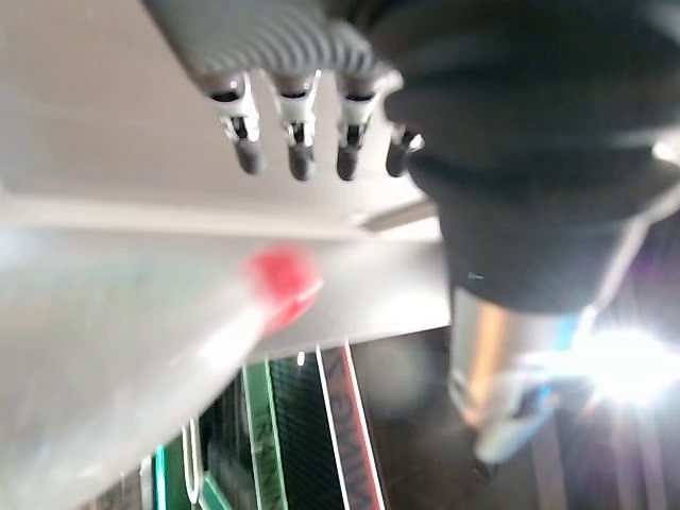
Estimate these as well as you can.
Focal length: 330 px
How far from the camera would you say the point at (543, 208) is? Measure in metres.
Around 0.063 m.
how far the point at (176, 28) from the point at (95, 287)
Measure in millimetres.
Around 81 mm.
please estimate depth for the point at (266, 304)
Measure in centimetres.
Around 13.8 cm.
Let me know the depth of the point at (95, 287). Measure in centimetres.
Around 10.7 cm.
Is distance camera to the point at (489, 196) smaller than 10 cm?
Yes.
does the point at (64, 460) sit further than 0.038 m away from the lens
Yes.
